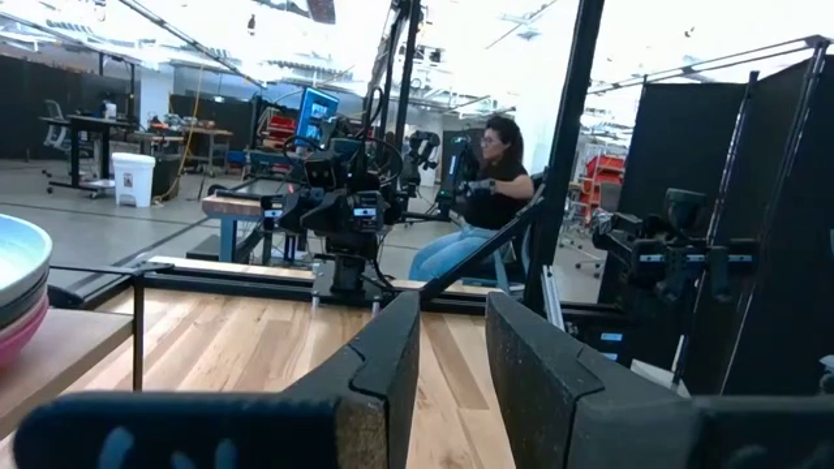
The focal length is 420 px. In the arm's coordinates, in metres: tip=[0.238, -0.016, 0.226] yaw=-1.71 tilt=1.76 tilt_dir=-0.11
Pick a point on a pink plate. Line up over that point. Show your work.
Pink plate: pixel (35, 317)
Going straight down, the gripper lands: below the image
Gap right in the image ~ -0.204 m
Gap up in the image ~ 0.101 m
Image right, in the arm's axes = (cos(yaw), sin(yaw)) = (cos(-1.71), sin(-1.71)) = (-0.139, -0.990)
Image up, in the arm's axes = (-sin(yaw), cos(yaw)) = (0.990, -0.139)
Move = gap right * image right + gap up * image up = -0.204 * (-0.139, -0.990) + 0.101 * (0.990, -0.139) = (0.128, 0.188) m
Target = tip + move = (0.238, -0.016) + (0.128, 0.188) = (0.366, 0.172) m
Length of the move = sqrt(0.128**2 + 0.188**2) = 0.227 m
Lined up to begin with (within 0.02 m)? 0.227 >= 0.02, so no
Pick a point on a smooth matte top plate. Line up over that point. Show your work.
Smooth matte top plate: pixel (24, 240)
Going straight down, the gripper lands: below the image
Gap right in the image ~ -0.239 m
Gap up in the image ~ 0.132 m
Image right, in the arm's axes = (cos(yaw), sin(yaw)) = (cos(-1.71), sin(-1.71)) = (-0.139, -0.990)
Image up, in the arm's axes = (-sin(yaw), cos(yaw)) = (0.990, -0.139)
Move = gap right * image right + gap up * image up = -0.239 * (-0.139, -0.990) + 0.132 * (0.990, -0.139) = (0.164, 0.218) m
Target = tip + move = (0.238, -0.016) + (0.164, 0.218) = (0.402, 0.202) m
Length of the move = sqrt(0.164**2 + 0.218**2) = 0.273 m
Lined up to begin with (within 0.02 m)? 0.273 >= 0.02, so no
